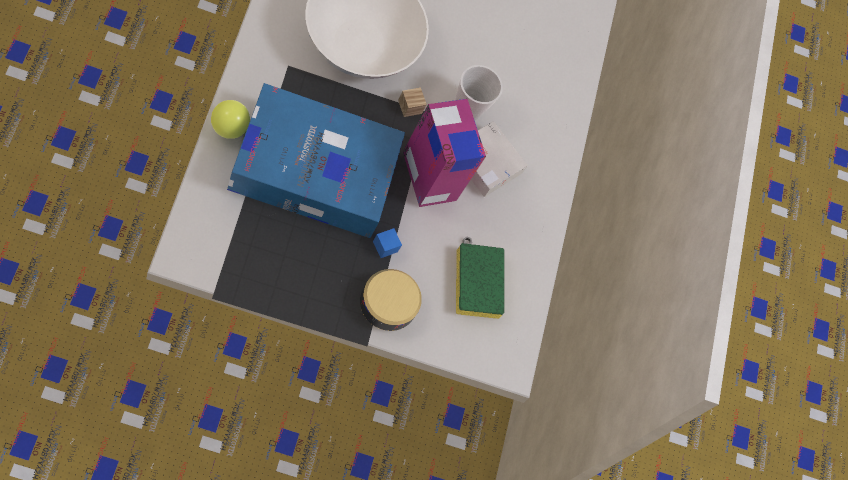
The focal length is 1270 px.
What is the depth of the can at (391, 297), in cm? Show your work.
Physical size ≈ 8.9 cm
Edge pixels: (373, 325), (407, 274)
Apparent size = √((407 − 373)² + (325 − 274)²) = 61 px
Distance from the camera = focal length × physical size / apparent size = 1270 × 8.9 / 61 = 185.3 cm
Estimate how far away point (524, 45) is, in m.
2.074
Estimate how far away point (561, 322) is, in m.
2.504
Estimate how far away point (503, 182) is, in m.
1.944
